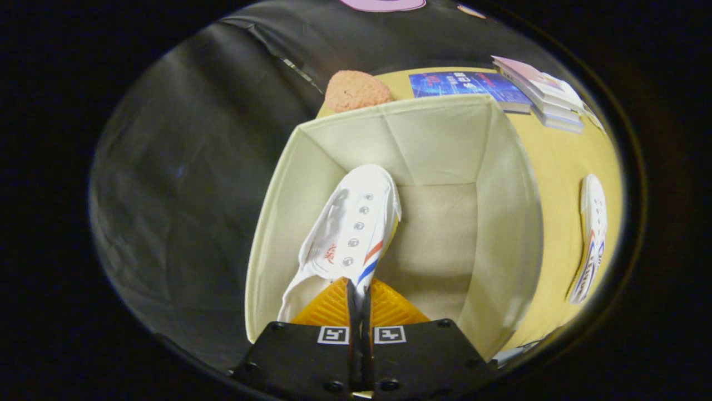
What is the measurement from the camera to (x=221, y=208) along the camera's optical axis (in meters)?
0.37

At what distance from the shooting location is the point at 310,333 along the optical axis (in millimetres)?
61

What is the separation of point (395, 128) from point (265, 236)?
0.490ft

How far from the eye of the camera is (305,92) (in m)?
0.55

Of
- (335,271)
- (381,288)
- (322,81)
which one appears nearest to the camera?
(381,288)

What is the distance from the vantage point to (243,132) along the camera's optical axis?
1.285 ft

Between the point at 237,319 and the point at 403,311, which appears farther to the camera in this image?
the point at 237,319

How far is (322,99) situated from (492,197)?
75.0 cm

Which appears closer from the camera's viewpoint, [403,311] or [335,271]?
[403,311]

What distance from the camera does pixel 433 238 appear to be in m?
0.21

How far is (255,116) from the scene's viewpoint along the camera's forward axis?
1.342 ft

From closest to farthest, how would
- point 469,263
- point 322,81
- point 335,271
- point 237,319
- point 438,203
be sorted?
point 335,271 → point 469,263 → point 438,203 → point 237,319 → point 322,81

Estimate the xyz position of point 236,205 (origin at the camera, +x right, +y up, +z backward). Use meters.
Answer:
(-0.329, 0.006, -0.405)

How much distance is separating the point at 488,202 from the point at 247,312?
0.816ft

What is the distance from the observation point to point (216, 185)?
349 millimetres

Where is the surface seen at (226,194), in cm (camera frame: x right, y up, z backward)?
(-34.5, 4.1, -37.8)

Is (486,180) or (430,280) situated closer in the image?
(486,180)

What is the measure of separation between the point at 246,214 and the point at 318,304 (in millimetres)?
438

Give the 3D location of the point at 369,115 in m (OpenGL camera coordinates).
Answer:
(0.007, 0.087, -0.132)

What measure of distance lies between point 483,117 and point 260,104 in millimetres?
586

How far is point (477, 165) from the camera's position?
0.546ft

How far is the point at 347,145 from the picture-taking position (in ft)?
0.59

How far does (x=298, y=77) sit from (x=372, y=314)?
80.9cm
